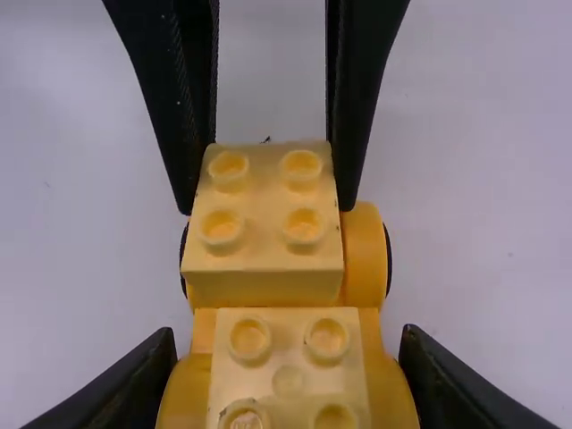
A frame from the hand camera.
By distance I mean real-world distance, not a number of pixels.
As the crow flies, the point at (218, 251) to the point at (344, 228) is 0.040 m.
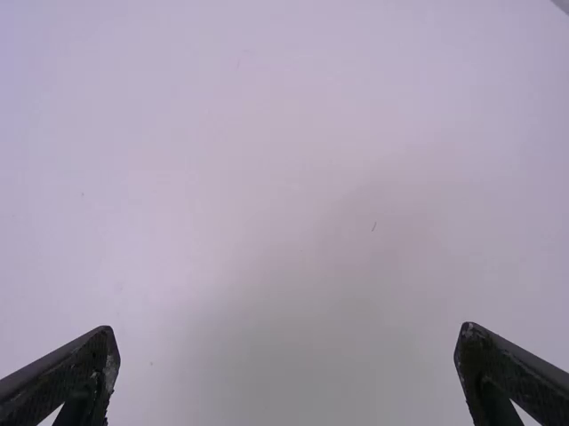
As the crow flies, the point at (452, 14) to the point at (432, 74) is 0.048 m.
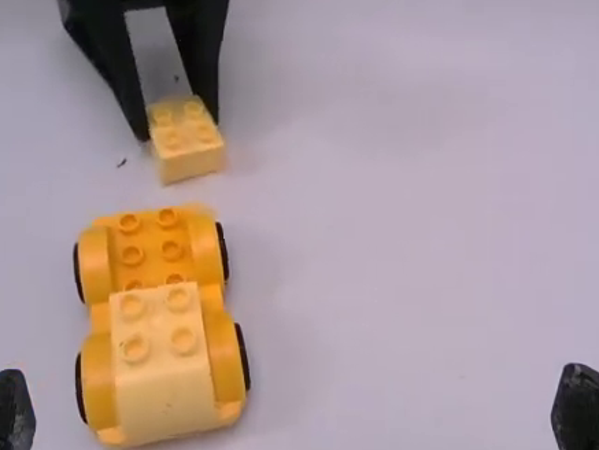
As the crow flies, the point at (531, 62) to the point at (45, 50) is 0.307 m.
